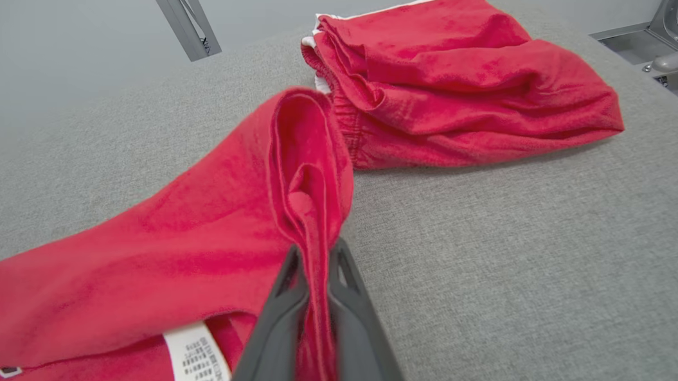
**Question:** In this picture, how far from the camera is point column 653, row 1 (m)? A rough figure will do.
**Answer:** 0.76 m

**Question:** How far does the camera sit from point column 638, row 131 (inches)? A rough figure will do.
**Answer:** 8 in

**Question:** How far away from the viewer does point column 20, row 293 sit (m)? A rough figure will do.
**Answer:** 0.15 m

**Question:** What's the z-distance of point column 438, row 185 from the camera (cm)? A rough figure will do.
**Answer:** 19 cm

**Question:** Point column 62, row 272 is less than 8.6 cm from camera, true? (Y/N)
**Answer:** N

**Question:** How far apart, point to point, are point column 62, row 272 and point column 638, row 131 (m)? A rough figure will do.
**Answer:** 0.34 m

